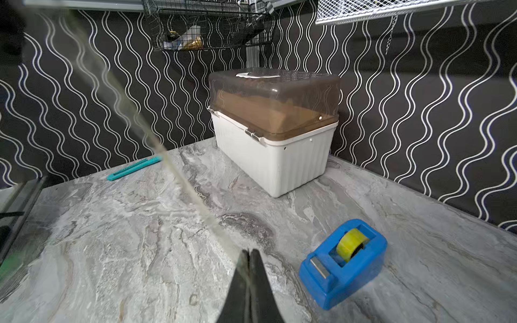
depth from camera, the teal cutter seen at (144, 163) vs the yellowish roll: farther
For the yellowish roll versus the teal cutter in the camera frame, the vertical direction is down.
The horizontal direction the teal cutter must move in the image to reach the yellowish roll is right.
